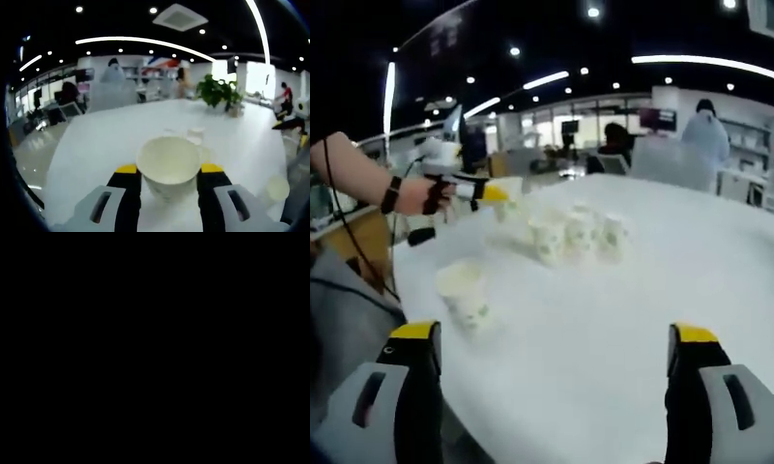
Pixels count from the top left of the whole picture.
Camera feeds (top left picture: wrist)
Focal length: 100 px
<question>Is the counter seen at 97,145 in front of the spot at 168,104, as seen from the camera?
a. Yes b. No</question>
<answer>a</answer>
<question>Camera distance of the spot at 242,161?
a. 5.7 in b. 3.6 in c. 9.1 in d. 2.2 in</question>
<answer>c</answer>
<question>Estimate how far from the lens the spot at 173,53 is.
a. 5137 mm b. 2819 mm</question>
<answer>a</answer>
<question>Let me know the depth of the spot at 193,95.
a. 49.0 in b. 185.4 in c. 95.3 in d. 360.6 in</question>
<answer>a</answer>
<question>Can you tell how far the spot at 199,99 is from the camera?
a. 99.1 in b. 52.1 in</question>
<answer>b</answer>
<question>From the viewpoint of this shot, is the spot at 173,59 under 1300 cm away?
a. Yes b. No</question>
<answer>a</answer>
